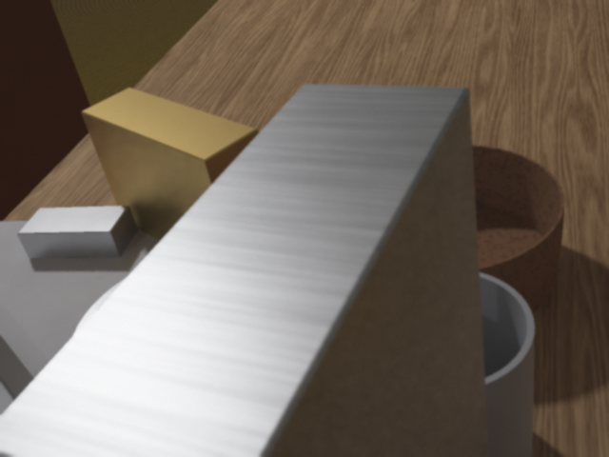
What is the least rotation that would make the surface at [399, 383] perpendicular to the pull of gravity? Around 90 deg.
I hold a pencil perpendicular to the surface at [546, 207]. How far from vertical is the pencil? Around 86 deg.
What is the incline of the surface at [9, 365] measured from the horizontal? Around 0 deg.
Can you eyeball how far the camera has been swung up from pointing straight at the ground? Around 56 deg.
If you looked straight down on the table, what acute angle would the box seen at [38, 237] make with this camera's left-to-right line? Around 12 deg.
